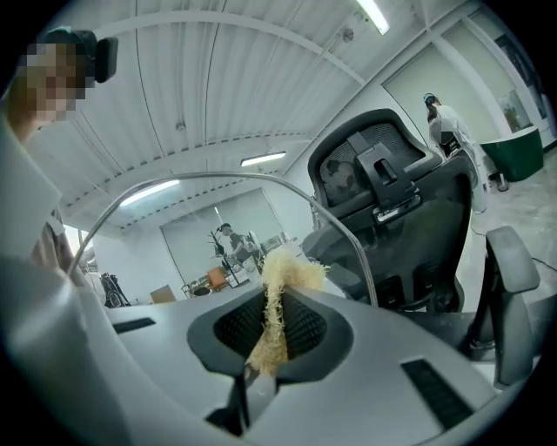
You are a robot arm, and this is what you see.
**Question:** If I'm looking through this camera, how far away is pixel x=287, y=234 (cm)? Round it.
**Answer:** 468 cm.

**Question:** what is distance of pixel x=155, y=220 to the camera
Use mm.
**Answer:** Somewhere near 3017 mm.

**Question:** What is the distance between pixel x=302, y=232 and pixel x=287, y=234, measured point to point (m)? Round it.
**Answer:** It comes to 0.62 m.

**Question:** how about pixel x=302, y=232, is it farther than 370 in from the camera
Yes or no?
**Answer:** no

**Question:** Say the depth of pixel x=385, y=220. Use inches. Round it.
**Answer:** 8 in from the camera.

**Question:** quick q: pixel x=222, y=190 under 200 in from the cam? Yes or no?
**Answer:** yes

